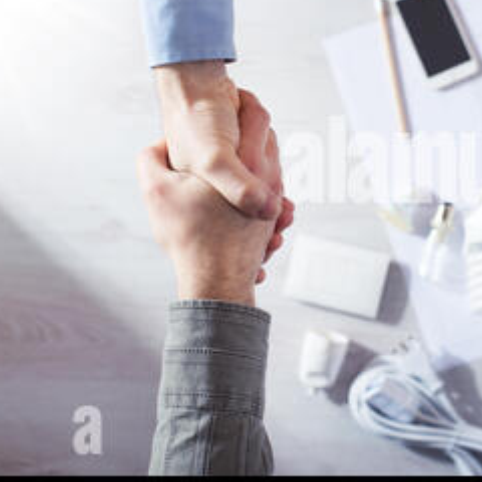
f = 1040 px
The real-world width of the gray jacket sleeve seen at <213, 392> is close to 9.5 cm.
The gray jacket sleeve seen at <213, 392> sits 95.4 cm from the camera.
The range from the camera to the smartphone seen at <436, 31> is 122.2 cm.
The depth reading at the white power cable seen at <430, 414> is 118.7 cm.
